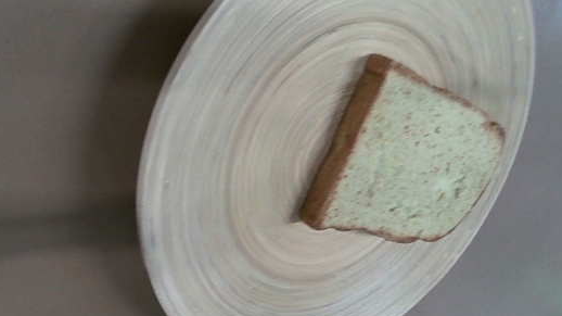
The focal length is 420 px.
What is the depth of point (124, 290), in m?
0.255
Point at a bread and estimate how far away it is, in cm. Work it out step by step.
Location: (412, 159)
Opposite edges: (377, 234), (442, 89)
Apparent span = sqrt((442 - 377)^2 + (234 - 89)^2) = 159 px
Real span: about 10.8 cm
Distance = focal length * real span / apparent span = 420 * 10.8 / 159 = 28.5 cm
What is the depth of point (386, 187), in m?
0.288
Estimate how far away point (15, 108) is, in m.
0.185
